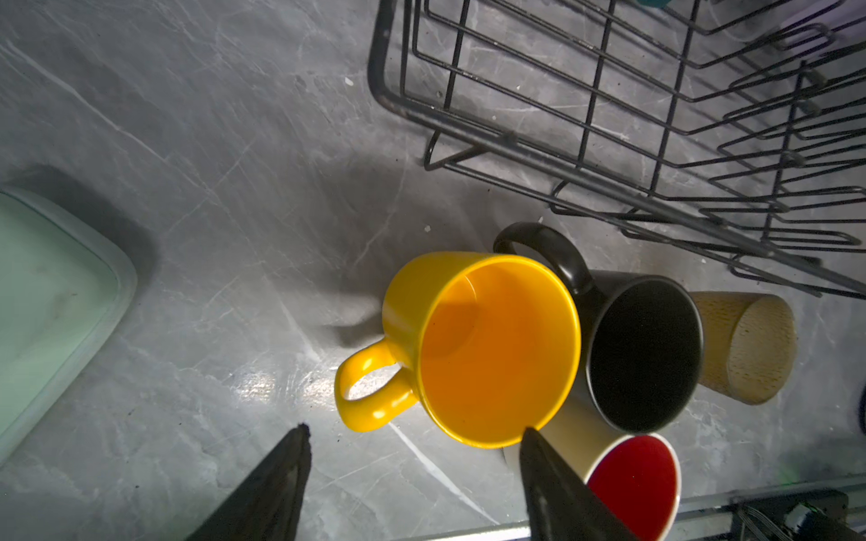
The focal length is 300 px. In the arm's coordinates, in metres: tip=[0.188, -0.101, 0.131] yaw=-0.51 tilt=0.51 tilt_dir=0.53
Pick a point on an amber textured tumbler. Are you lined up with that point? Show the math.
Amber textured tumbler: at (744, 346)
Spot straight below the gripper: (388, 395)
Error right in the picture ≈ 0.294 m
Error up in the picture ≈ -0.010 m (measured in the arm's xy plane; from this camera angle, the point appears above the landing spot)
Picture right, in the arm's axes = (cos(yaw), sin(yaw)) = (cos(-0.51), sin(-0.51)) = (0.873, -0.488)
Picture up, in the arm's axes = (-sin(yaw), cos(yaw)) = (0.488, 0.873)
Move = error right × picture right + error up × picture up = 0.294 × (0.873, -0.488) + (-0.010) × (0.488, 0.873) = (0.252, -0.152) m
New position = tip + move = (0.188, -0.101) + (0.252, -0.152) = (0.440, -0.253) m
Distance to move = √(0.252² + (-0.152)²) = 0.294 m
Lined up (within 0.02 m)? 0.294 ≥ 0.02, so no
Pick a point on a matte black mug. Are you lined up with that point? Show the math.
Matte black mug: at (642, 350)
Spot straight below the gripper: (388, 395)
Error right in the picture ≈ 0.168 m
Error up in the picture ≈ 0.001 m
Picture right, in the arm's axes = (cos(yaw), sin(yaw)) = (cos(-0.51), sin(-0.51)) = (0.873, -0.488)
Picture up, in the arm's axes = (-sin(yaw), cos(yaw)) = (0.488, 0.873)
Move = error right × picture right + error up × picture up = 0.168 × (0.873, -0.488) + 0.001 × (0.488, 0.873) = (0.147, -0.081) m
New position = tip + move = (0.188, -0.101) + (0.147, -0.081) = (0.335, -0.182) m
Distance to move = √(0.147² + (-0.081)²) = 0.168 m
Lined up (within 0.02 m)? 0.168 ≥ 0.02, so no
